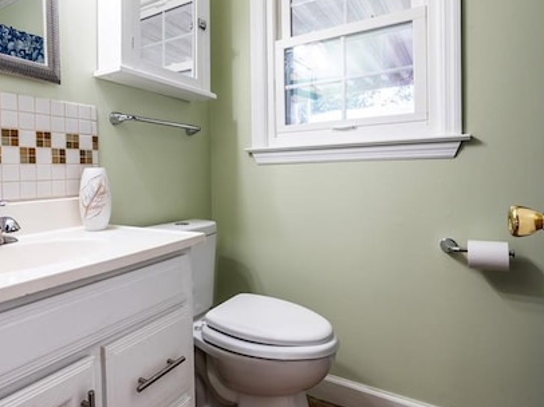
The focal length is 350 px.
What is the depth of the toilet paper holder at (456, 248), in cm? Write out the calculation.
Opposite edges: (439, 241), (515, 257)
True size ≈ 27.4 cm
Apparent size = sqrt((515 - 439)^2 + (257 - 241)^2) = 78 px
Distance = focal length * true size / apparent size = 350 * 27.4 / 78 = 122.9 cm
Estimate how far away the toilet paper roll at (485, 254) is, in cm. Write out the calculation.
Opposite edges: (466, 254), (510, 257)
True size ≈ 14.2 cm
Apparent size = sqrt((510 - 466)^2 + (257 - 254)^2) = 44 px
Distance = focal length * true size / apparent size = 350 * 14.2 / 44 = 113.0 cm
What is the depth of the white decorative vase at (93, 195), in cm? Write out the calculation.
Opposite edges: (95, 167), (95, 230)
True size ≈ 20.0 cm
Apparent size = 230 - 167 = 63 px
Distance = focal length * true size / apparent size = 350 * 20.0 / 63 = 111.1 cm
